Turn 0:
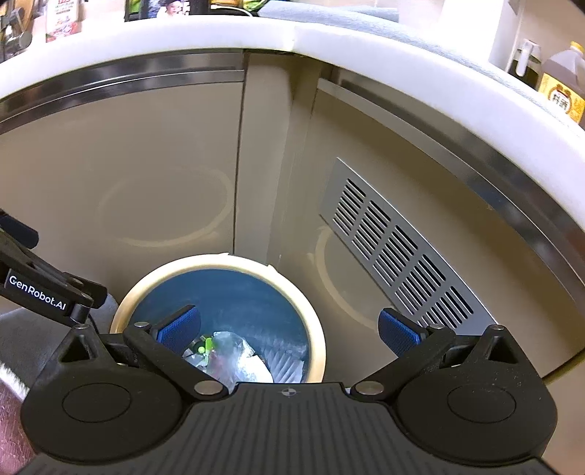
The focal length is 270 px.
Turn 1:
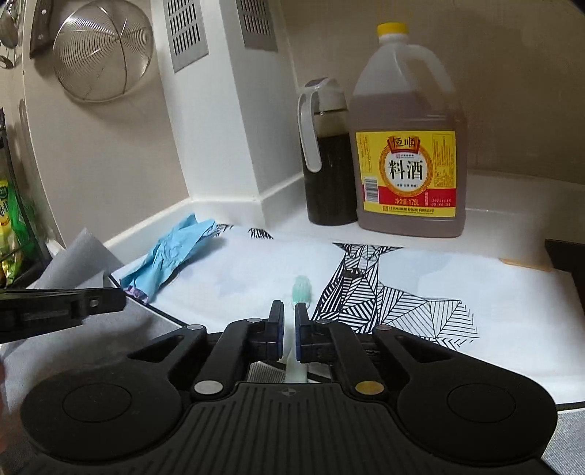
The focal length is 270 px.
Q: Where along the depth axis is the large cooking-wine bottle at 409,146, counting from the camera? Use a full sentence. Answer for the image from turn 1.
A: The large cooking-wine bottle at 409,146 is at a depth of 253 mm.
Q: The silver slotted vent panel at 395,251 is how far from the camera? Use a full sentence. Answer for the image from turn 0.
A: As far as I can tell, the silver slotted vent panel at 395,251 is 243 mm from the camera.
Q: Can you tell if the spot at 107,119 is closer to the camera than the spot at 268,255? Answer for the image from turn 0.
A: yes
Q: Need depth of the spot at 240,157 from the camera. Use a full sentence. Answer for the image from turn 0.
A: The spot at 240,157 has a depth from the camera of 343 mm.
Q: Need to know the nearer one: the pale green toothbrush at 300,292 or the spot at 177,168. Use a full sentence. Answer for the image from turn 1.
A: Of the pale green toothbrush at 300,292 and the spot at 177,168, the lower depth value goes to the pale green toothbrush at 300,292.
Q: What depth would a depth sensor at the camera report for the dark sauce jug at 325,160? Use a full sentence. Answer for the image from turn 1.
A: Looking through the camera, the dark sauce jug at 325,160 is about 323 mm away.
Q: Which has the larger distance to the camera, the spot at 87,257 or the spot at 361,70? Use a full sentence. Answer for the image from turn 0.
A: Of the pair the spot at 87,257 and the spot at 361,70, the one farther out is the spot at 87,257.
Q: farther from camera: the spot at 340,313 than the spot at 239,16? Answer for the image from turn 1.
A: no
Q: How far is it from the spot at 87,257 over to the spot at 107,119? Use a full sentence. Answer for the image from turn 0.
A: A straight line from the spot at 87,257 to the spot at 107,119 would be 202 mm long.
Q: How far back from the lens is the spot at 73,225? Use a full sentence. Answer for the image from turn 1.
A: The distance from the camera to the spot at 73,225 comes out to 269 mm.
